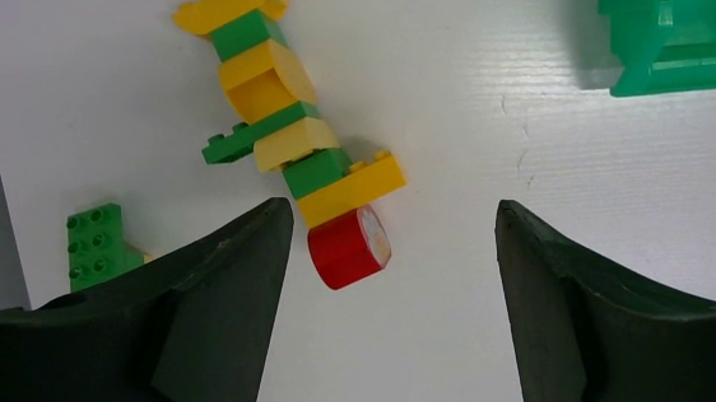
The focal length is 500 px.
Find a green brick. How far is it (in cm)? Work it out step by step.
Location: (224, 149)
Endpoints: (204, 158), (313, 106)
Size in the image = √((313 - 204)² + (158 - 106)²) = 121 px
Real size ≈ 6.7 cm
Distance = focal length · real size / size in the image = 500 · 6.7 / 121 = 27.7 cm
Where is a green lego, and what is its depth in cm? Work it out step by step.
Location: (252, 28)
Endpoints: (242, 15), (250, 48)
Size in the image = √((250 - 242)² + (48 - 15)²) = 34 px
Real size ≈ 1.9 cm
Distance = focal length · real size / size in the image = 500 · 1.9 / 34 = 27.9 cm
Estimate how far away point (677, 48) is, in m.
0.30
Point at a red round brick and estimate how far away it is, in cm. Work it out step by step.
Location: (349, 247)
Endpoints: (335, 217), (363, 278)
Size in the image = √((363 - 335)² + (278 - 217)²) = 67 px
Real size ≈ 3.7 cm
Distance = focal length · real size / size in the image = 500 · 3.7 / 67 = 27.6 cm
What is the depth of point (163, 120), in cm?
32.3
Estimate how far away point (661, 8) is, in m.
0.24
